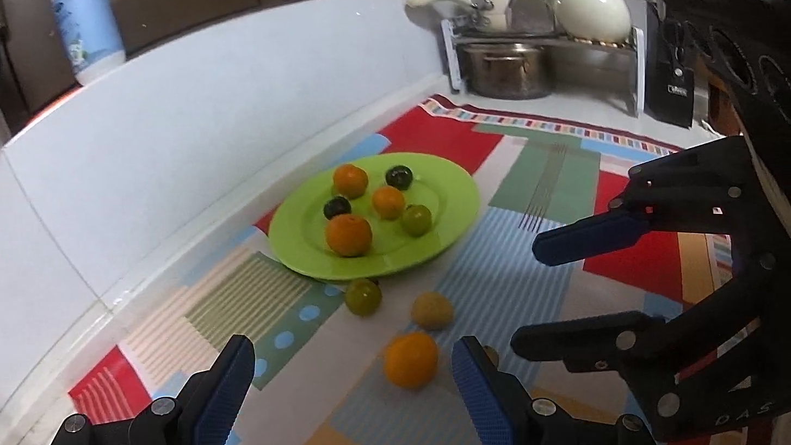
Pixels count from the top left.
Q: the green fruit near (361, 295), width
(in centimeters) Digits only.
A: 2.7
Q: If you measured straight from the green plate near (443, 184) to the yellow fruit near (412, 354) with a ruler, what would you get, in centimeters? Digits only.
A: 21.7
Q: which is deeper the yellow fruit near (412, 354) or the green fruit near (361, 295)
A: green fruit
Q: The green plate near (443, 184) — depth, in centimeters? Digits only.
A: 34.7
